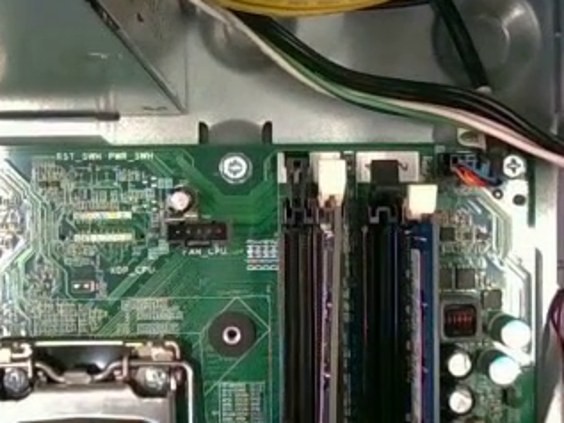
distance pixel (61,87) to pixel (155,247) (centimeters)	5
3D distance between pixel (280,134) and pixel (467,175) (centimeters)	5
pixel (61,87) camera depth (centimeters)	15
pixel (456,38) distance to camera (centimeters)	19
